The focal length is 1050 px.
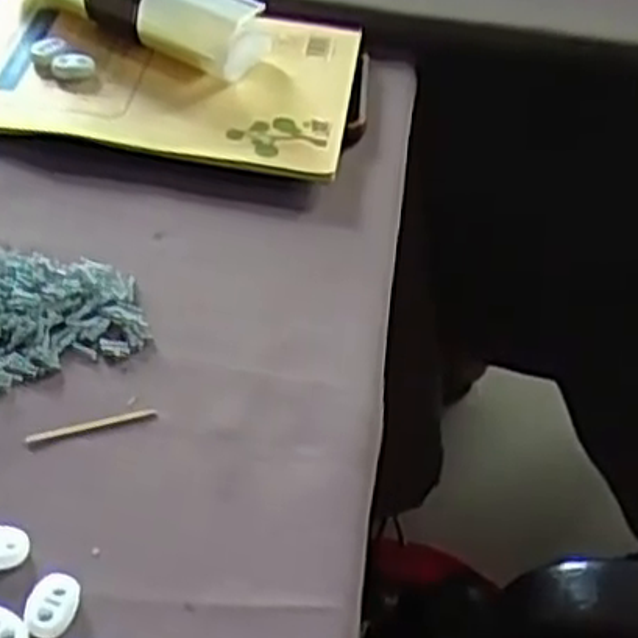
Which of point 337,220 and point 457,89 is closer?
point 337,220

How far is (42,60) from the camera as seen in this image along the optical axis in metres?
0.548

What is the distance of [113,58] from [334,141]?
132mm

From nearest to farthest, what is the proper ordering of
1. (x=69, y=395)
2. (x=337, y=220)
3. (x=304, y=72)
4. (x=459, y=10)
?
(x=69, y=395) < (x=337, y=220) < (x=304, y=72) < (x=459, y=10)

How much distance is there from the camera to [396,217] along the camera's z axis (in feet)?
1.657

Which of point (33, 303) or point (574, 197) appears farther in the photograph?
point (574, 197)

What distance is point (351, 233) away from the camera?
1.618 feet

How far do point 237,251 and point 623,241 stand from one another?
30.2 cm

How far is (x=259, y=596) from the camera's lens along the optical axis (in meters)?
0.350

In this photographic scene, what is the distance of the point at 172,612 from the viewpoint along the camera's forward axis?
13.56 inches

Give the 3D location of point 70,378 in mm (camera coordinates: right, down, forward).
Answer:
(-99, 24, 411)

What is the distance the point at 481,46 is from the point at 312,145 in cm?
14.5

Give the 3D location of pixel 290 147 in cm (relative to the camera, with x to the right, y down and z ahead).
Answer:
(-1.5, -8.4, 52.3)

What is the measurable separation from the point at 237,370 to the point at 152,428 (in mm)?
47

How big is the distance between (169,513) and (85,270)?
0.127 meters

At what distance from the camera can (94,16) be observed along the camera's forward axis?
57.1 cm

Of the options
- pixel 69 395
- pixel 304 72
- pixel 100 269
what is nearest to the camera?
pixel 69 395

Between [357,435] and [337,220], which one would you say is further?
[337,220]

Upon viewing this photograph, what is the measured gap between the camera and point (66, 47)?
21.59 inches

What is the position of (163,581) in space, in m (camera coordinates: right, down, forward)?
(-0.053, 0.089, 0.350)

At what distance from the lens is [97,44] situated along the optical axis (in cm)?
57.0

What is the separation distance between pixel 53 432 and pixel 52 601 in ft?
0.251

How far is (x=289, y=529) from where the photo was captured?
1.214 feet
